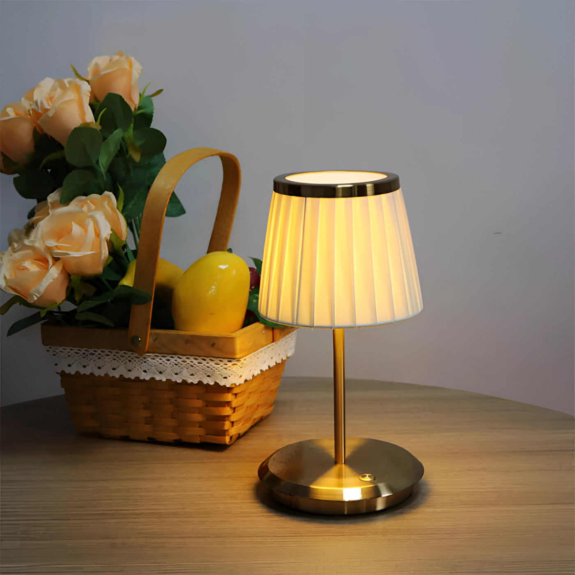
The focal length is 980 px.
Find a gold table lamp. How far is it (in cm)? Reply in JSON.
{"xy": [339, 293], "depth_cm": 72.0}
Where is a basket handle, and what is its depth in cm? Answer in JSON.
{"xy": [157, 227], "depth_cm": 80.7}
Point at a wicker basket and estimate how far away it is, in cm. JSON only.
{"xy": [170, 396], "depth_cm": 84.7}
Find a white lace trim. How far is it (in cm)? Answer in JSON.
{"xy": [171, 364], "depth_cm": 83.4}
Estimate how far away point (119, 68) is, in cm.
88.4
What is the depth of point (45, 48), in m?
1.08
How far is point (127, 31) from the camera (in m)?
1.07
